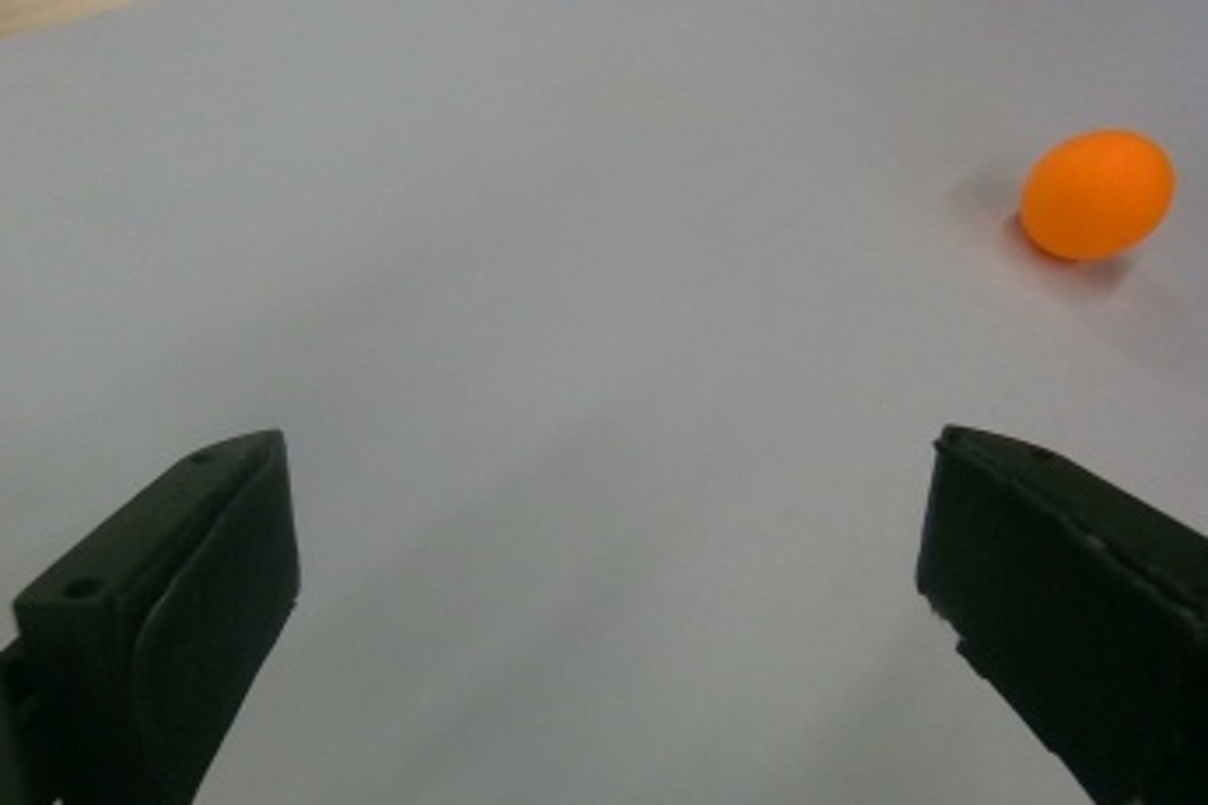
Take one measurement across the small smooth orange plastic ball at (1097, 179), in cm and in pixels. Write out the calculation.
Actual size ≈ 3.7 cm
Opposite edges: (1097, 134), (1097, 257)
Size in the image = 257 - 134 = 123 px
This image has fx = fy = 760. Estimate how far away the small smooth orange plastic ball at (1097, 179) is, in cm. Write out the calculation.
Depth = focal length × actual size / size in the image = 760 × 3.7 / 123 = 22.9 cm
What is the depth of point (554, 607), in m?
0.180
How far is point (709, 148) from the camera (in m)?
0.271
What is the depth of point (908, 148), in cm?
28.0
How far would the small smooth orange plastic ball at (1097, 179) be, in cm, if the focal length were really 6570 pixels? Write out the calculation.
Depth = focal length × actual size / size in the image = 6570 × 3.7 / 123 = 197.6 cm
